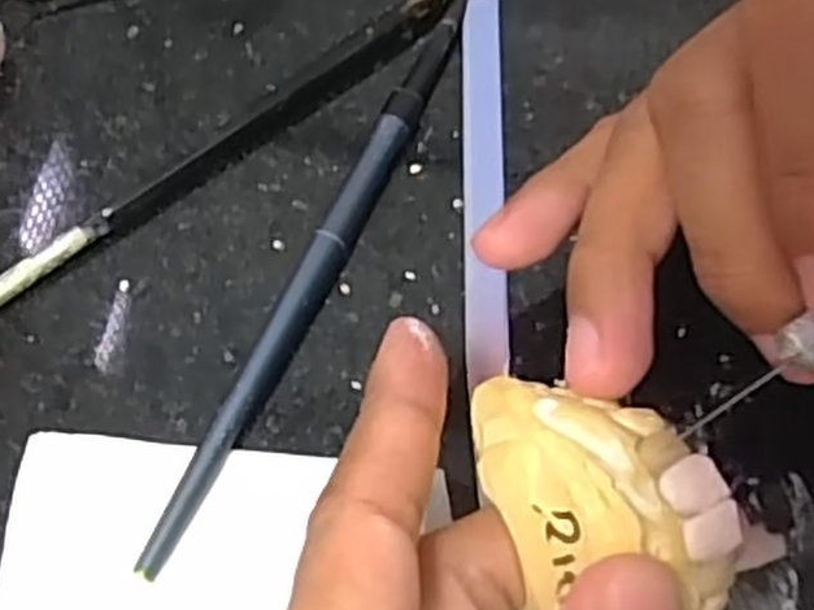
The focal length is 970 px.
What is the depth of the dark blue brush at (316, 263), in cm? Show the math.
Opposite edges: (461, 13), (150, 580)
Physical span parallel to the image plane: about 14.8 cm
Apparent span = sqrt((461 - 150)^2 + (580 - 13)^2) = 647 px
Depth = focal length * physical span / apparent span = 970 * 14.8 / 647 = 22.2 cm
